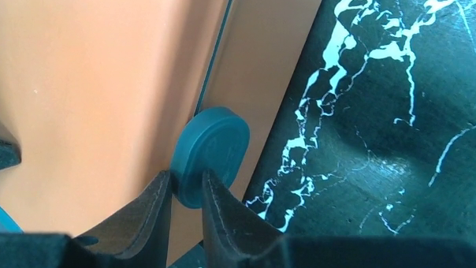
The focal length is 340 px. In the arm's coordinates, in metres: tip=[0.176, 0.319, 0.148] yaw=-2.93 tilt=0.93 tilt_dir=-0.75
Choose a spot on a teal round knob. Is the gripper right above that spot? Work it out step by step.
Teal round knob: at (212, 147)
Going straight down, the gripper lands at: (293, 133)
Error right in the image ≈ 0.011 m (as if seen from straight overhead; perspective puts the point's pixel left of the landing spot)
Error up in the image ≈ 0.013 m (as if seen from straight overhead; perspective puts the point's pixel below the landing spot)
Image right, in the arm's axes = (cos(yaw), sin(yaw)) = (cos(-2.93), sin(-2.93)) = (-0.978, -0.210)
Image up, in the arm's axes = (-sin(yaw), cos(yaw)) = (0.210, -0.978)
Move = error right × image right + error up × image up = 0.011 × (-0.978, -0.210) + 0.013 × (0.210, -0.978) = (-0.008, -0.015) m
New position = tip + move = (0.176, 0.319) + (-0.008, -0.015) = (0.168, 0.304) m
Distance to move = √((-0.008)² + (-0.015)²) = 0.017 m
Lined up (within 0.02 m)? 0.017 < 0.02, so yes
